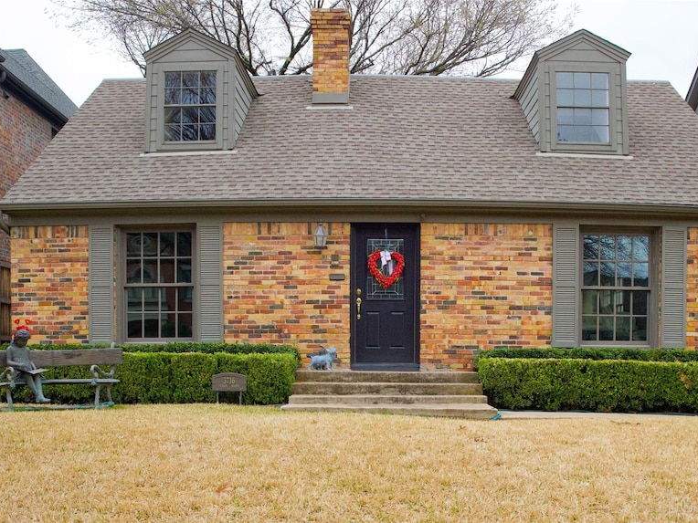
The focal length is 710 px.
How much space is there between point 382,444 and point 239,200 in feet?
16.8

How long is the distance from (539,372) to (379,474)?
4.27 metres

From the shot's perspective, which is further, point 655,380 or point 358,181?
point 358,181

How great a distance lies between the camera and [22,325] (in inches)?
409

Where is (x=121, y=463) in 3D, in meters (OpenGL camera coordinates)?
(-1.74, -1.55, -5.54)

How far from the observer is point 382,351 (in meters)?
10.4

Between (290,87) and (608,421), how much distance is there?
8327 mm

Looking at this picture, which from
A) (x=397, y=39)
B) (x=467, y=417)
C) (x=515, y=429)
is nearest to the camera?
(x=515, y=429)

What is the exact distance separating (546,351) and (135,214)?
6.18 m

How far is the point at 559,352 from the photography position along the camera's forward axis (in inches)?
368

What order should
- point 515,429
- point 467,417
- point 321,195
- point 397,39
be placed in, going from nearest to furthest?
point 515,429 < point 467,417 < point 321,195 < point 397,39

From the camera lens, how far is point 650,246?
1035cm

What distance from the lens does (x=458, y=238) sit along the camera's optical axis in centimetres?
1021

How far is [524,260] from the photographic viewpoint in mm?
10129

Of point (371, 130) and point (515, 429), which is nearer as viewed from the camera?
point (515, 429)

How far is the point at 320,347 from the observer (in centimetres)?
1025

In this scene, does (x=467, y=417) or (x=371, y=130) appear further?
(x=371, y=130)

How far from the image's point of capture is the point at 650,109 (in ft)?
40.5

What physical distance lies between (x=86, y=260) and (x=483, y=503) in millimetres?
7690

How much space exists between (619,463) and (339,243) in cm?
562

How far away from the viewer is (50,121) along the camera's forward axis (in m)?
16.5

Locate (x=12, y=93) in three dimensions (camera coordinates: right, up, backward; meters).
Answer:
(-6.68, 3.35, -14.55)

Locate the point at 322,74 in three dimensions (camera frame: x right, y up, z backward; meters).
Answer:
(-0.47, 3.29, -12.46)
